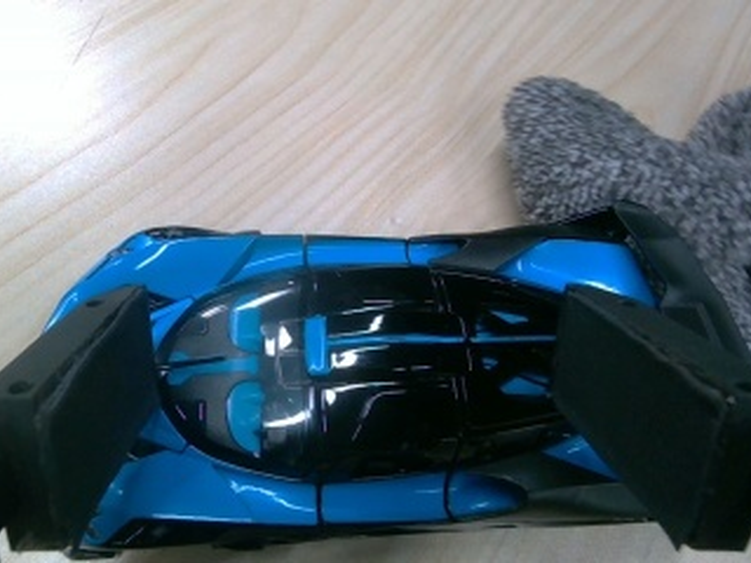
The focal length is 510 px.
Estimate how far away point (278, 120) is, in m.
0.169
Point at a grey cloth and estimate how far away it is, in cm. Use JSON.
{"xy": [590, 158], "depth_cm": 12.8}
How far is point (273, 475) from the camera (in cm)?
9.4
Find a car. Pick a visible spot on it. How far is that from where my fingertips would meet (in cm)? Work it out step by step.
Where the fingertips would meet: pixel (346, 315), depth ~ 11.4 cm
Car: pixel (355, 418), depth ~ 9.2 cm
Ahead = object depth - fingertip depth = 9.2 - 11.4 = -2.2 cm
Right of the fingertips ~ 0.0 cm
Down from the fingertips ~ 1.7 cm
Total distance = sqrt(ahead**2 + right**2 + down**2) = sqrt((-2.2)**2 + 0.0**2 + 1.7**2) = 2.8 cm
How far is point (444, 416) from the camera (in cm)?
9.4
